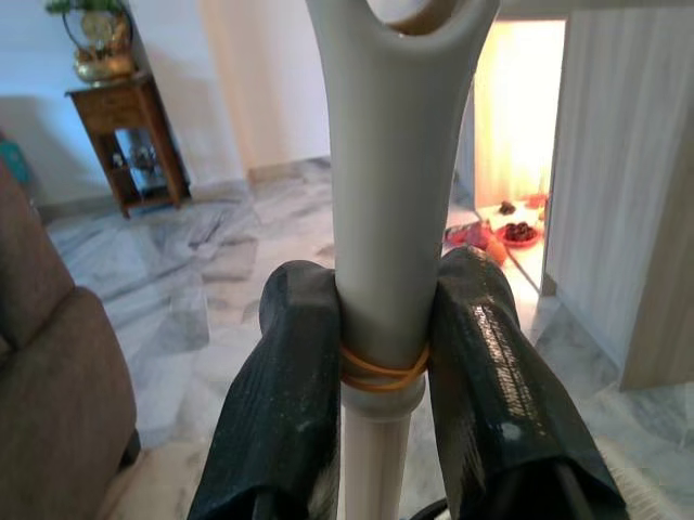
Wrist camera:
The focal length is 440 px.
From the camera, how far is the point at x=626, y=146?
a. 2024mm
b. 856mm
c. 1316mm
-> b
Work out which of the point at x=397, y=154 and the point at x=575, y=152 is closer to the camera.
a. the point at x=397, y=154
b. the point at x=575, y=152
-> a
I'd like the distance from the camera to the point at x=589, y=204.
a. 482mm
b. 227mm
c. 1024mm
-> c
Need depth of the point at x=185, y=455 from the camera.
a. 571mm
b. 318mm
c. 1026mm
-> c
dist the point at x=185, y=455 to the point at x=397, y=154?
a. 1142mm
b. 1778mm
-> a
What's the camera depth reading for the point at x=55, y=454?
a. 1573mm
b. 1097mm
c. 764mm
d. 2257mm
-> c
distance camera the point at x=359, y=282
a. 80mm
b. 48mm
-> a
